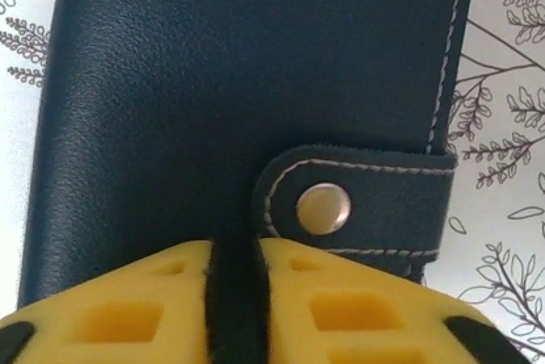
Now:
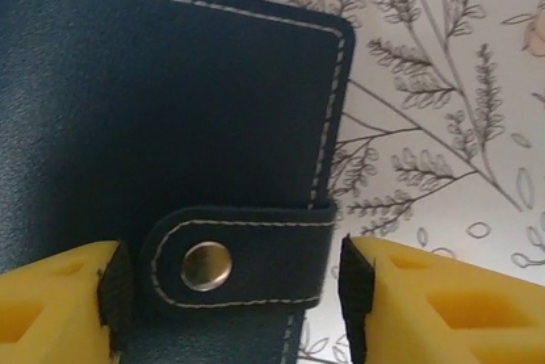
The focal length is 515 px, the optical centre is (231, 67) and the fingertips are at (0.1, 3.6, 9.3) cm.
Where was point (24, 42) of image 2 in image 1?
out of view
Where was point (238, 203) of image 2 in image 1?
[355, 144]
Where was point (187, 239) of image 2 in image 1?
[303, 179]
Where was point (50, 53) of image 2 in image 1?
out of view
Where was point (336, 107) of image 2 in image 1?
[456, 39]
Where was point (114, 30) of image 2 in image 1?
out of view
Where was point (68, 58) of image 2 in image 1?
out of view
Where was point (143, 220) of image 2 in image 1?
[256, 159]
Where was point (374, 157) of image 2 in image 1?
[489, 97]
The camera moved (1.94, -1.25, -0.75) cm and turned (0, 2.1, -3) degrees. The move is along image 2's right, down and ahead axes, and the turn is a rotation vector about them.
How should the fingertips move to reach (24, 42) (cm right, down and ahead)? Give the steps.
Match in image 1: out of view, so can't triangulate
Depth ≈ 9.5 cm
Right of the camera = (x − centre x) × depth ÷ focal length = (24 − 231) × 9.5 ÷ 515 = -3.8 cm
Down from the camera = (y − centre y) × depth ÷ focal length = (42 − 67) × 9.5 ÷ 515 = -0.5 cm
Offset = (right, down, depth) − fingertips = (-3.8, -0.5, 9.5) − (0.1, 3.6, 9.3) = (-3.9, -4.1, 0.2) cm
Between the fingers? no
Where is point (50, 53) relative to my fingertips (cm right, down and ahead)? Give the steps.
Match in image 1: out of view, so can't triangulate
Depth ≈ 9.6 cm
Right of the camera = (x − centre x) × depth ÷ focal length = (50 − 231) × 9.6 ÷ 515 = -3.4 cm
Down from the camera = (y − centre y) × depth ÷ focal length = (53 − 67) × 9.6 ÷ 515 = -0.3 cm
Offset = (right, down, depth) − fingertips = (-3.4, -0.3, 9.6) − (0.1, 3.6, 9.3) = (-3.5, -3.9, 0.3) cm
Between the fingers? no
